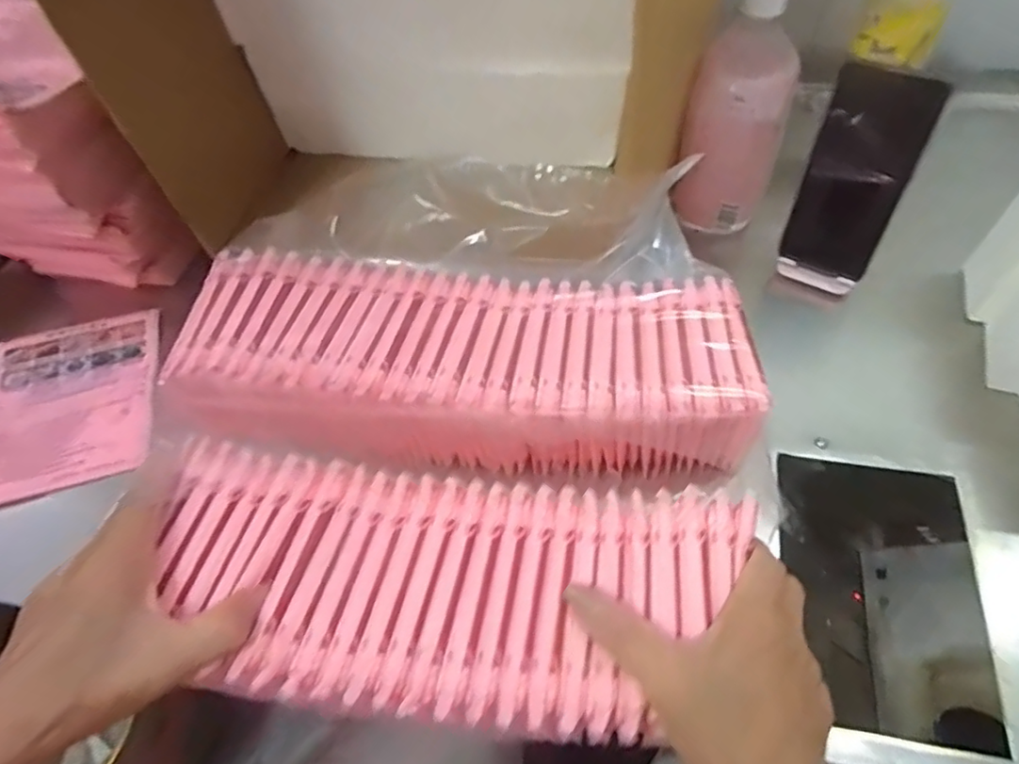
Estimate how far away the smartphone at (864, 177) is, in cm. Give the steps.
Edges: (899, 69), (820, 290)
Physical size across the view ≈ 18.9 cm
Size in the image = sqrt((899 - 820)^2 + (290 - 69)^2) = 235 px
Focal length ≈ 590 px
Depth = focal length * physical size / size in the image = 590 * 18.9 / 235 = 47.5 cm
